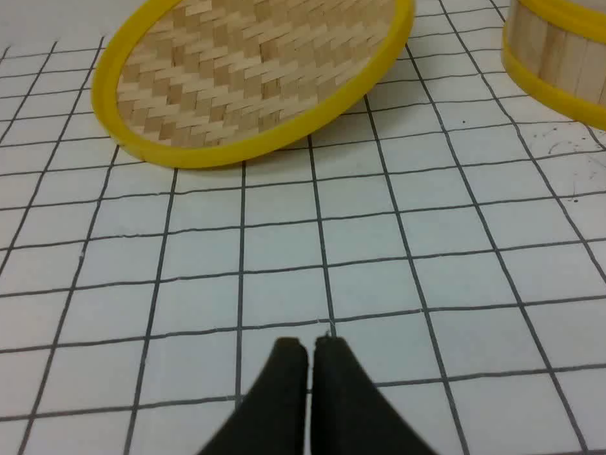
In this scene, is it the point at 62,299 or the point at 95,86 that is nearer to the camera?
the point at 62,299

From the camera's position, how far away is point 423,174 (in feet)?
1.240

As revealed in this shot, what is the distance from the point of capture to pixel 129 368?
0.921 feet

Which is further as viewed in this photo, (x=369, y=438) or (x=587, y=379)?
(x=587, y=379)

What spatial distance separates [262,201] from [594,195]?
0.199 m

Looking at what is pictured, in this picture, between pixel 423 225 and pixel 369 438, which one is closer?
pixel 369 438

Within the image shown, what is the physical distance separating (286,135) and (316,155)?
1.54 inches

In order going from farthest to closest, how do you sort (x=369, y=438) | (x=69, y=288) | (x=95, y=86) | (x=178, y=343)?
(x=95, y=86), (x=69, y=288), (x=178, y=343), (x=369, y=438)

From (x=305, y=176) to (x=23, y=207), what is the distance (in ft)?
0.613

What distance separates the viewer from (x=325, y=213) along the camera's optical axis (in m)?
0.356

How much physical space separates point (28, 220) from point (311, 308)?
0.199 meters

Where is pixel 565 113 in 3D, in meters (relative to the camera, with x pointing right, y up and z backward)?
(0.184, 0.080, -0.413)

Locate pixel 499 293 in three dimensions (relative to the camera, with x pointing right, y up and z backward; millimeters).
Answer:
(100, -34, -299)

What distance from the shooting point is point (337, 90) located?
37.3 centimetres

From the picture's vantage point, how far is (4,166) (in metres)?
0.422

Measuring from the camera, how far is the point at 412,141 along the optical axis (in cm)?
40.6

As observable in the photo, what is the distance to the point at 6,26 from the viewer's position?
0.573m

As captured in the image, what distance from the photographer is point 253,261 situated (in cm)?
33.0

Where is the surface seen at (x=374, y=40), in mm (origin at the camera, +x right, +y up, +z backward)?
(50, 130, -408)

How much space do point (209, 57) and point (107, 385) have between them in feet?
0.998

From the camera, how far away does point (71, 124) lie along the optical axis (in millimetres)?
460

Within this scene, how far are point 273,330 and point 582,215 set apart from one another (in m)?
0.191

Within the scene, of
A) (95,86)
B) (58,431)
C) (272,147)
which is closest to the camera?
(58,431)
